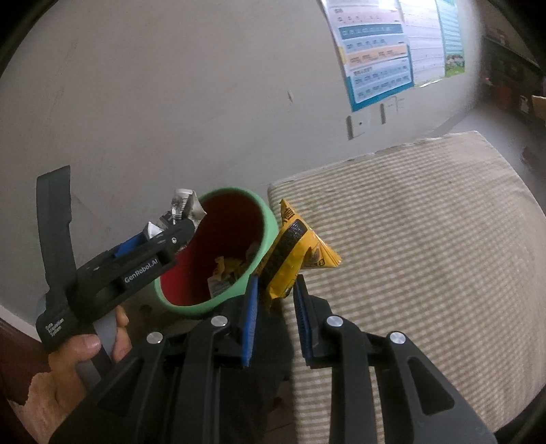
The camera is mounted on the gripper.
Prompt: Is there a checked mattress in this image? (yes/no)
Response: Yes.

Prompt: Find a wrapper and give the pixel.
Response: [183, 205]

